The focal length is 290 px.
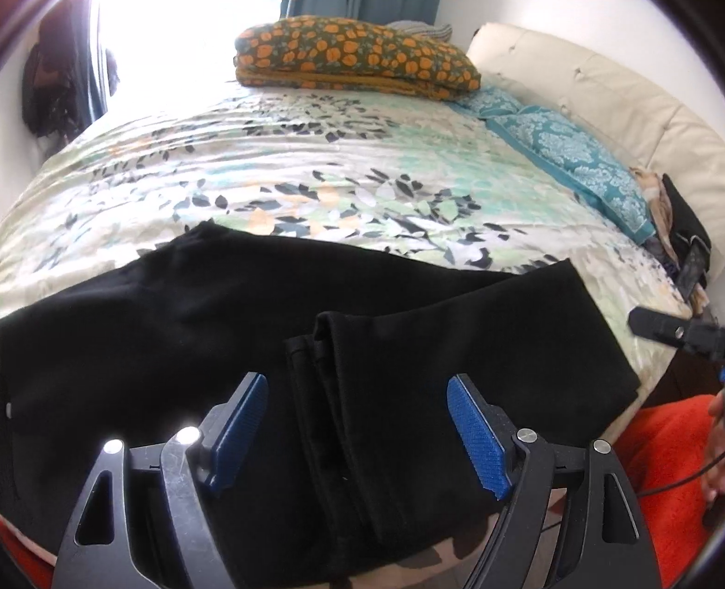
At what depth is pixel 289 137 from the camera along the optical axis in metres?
0.445

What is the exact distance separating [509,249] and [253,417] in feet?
1.067

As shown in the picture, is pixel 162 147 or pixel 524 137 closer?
pixel 162 147

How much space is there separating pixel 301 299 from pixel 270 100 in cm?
75.3

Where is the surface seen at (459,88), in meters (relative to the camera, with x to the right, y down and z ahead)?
(0.400, -0.845, 0.900)

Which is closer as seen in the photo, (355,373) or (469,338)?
(355,373)

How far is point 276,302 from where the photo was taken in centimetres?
18.3

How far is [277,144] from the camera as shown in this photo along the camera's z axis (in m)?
0.416

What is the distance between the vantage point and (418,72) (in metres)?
0.815

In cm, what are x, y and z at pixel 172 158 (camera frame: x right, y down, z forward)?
(-30.7, -22.4, 35.1)

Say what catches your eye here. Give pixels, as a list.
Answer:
- cream headboard [591, 87]

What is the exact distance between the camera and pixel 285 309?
0.184 metres

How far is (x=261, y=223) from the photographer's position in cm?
26.9

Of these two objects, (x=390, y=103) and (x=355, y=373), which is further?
(x=390, y=103)

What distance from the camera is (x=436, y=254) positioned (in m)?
0.275

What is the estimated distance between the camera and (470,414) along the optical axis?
0.295 ft

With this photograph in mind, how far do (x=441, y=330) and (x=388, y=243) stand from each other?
0.119 metres

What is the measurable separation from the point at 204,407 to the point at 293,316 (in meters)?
0.082
